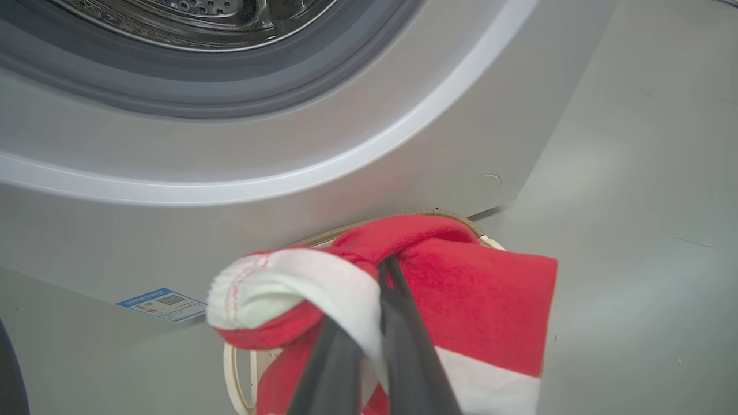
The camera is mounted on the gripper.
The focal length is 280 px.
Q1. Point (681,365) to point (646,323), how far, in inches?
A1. About 2.7 in

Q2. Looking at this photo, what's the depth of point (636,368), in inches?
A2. About 15.4 in

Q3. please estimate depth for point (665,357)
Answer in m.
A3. About 0.400 m

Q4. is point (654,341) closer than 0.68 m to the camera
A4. Yes

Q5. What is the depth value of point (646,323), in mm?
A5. About 427 mm

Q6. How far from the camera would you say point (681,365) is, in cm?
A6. About 39.4 cm

